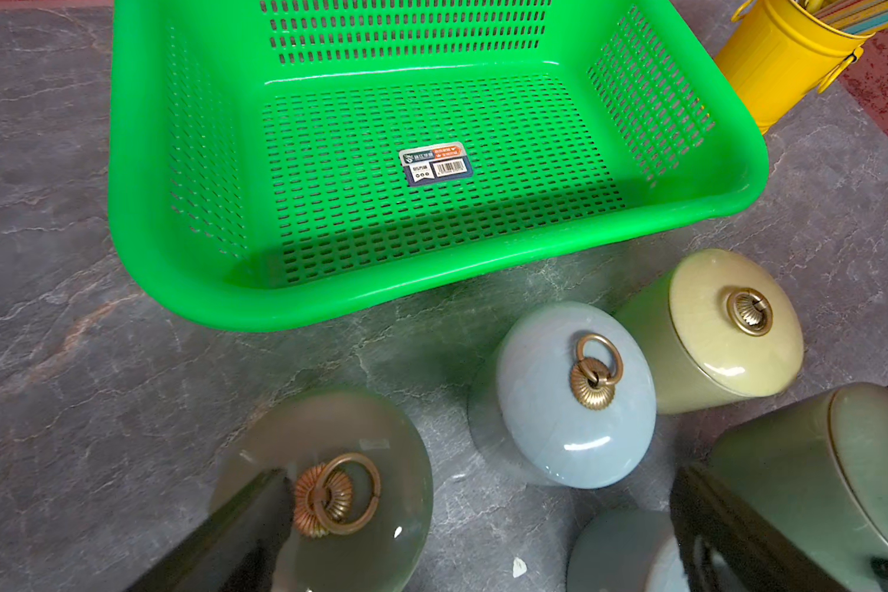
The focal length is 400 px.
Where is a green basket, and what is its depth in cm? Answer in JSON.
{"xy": [315, 48], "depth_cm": 32.0}
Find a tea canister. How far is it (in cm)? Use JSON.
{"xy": [562, 394], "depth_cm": 17.5}
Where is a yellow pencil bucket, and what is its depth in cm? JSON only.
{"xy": [786, 53], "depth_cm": 35.6}
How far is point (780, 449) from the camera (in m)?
0.200
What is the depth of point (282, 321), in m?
0.161
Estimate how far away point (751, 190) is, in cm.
25.3
